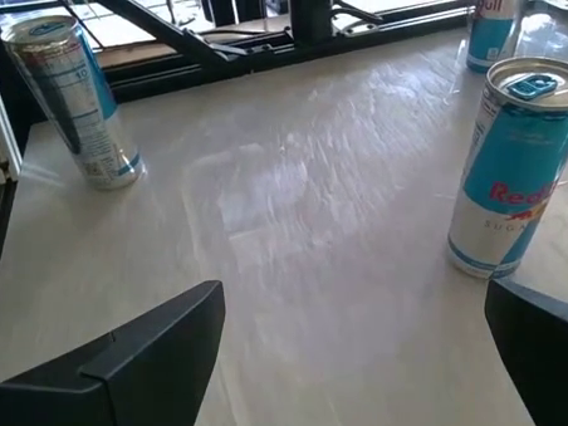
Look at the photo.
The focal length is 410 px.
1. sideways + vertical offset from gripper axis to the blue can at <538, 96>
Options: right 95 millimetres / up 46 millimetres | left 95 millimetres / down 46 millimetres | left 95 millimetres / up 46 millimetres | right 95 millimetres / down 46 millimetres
right 95 millimetres / up 46 millimetres
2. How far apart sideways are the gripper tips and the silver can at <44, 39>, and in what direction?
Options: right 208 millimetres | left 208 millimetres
left 208 millimetres
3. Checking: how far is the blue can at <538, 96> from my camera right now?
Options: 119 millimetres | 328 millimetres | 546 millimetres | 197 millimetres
197 millimetres
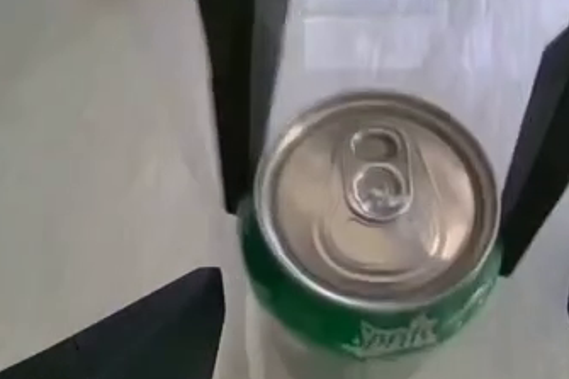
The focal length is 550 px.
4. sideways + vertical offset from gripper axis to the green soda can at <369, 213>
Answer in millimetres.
Left 7 millimetres / up 9 millimetres
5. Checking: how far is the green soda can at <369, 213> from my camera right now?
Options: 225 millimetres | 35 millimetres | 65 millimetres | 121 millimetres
121 millimetres
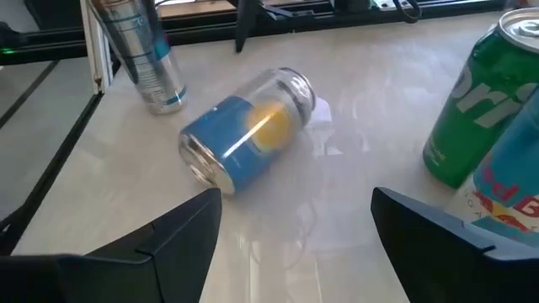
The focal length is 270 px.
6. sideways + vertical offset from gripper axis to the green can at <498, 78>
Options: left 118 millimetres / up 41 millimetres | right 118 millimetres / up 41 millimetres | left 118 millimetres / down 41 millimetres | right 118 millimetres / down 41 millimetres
right 118 millimetres / up 41 millimetres
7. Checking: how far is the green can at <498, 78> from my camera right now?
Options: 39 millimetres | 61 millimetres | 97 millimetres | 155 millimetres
155 millimetres
